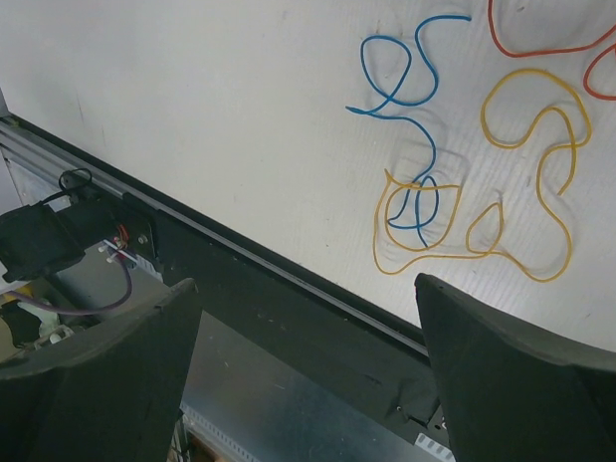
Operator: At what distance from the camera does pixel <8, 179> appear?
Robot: roughly 732 mm
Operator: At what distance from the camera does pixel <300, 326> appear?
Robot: roughly 448 mm
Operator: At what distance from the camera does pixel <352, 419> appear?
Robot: roughly 476 mm
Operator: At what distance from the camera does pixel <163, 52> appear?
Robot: roughly 375 mm
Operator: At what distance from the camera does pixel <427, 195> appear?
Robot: roughly 294 mm
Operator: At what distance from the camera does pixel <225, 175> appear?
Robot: roughly 407 mm
